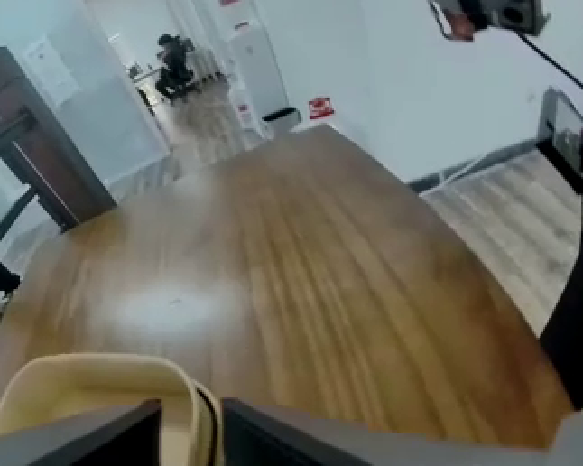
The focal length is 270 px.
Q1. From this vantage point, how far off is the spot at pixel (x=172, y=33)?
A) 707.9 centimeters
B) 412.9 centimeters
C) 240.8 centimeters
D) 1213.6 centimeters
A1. B)

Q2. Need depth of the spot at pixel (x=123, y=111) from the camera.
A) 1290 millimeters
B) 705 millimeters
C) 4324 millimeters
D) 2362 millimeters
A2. D)

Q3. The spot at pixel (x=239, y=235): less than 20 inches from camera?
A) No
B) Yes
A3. B)

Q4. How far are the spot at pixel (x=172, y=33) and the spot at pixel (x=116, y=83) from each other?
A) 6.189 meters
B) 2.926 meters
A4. B)

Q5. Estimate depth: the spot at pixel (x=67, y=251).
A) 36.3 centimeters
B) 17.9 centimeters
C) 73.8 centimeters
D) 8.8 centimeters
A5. A)

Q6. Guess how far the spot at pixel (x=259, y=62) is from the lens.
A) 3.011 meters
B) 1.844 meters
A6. B)

